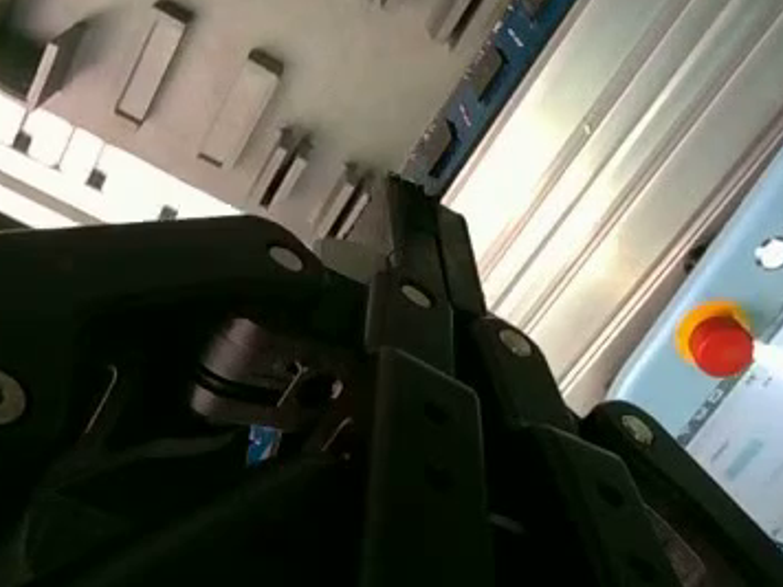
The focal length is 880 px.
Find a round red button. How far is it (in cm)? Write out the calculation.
Pixel: (722, 344)
Edge pixels: (698, 324), (744, 370)
Size in the image = √((744 - 698)² + (370 - 324)²) = 65 px
Actual size ≈ 3.1 cm
Distance from the camera = focal length × actual size / size in the image = 880 × 3.1 / 65 = 42.0 cm
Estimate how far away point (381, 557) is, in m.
0.074
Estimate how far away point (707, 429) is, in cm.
46.8
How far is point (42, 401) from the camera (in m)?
0.077
